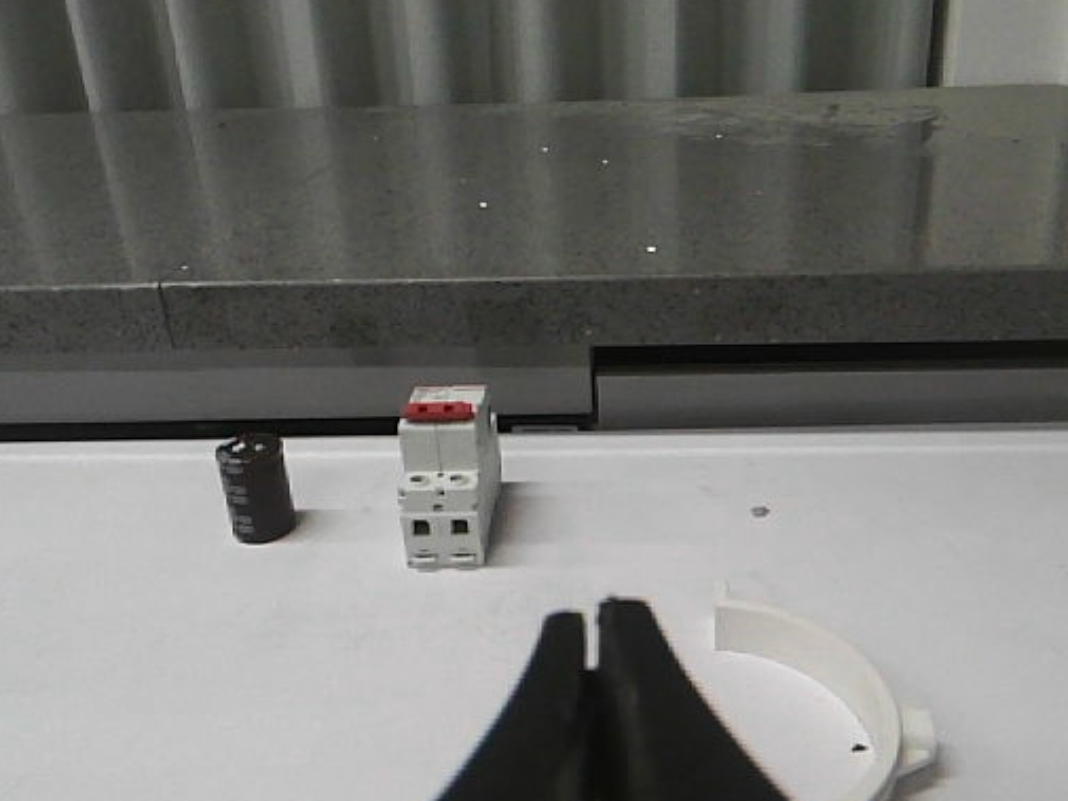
- I want to know how far the black cylinder is from the camera. (in cm)
= 49.0
- What size is the black cylinder along its longest edge? (in cm)
= 5.3
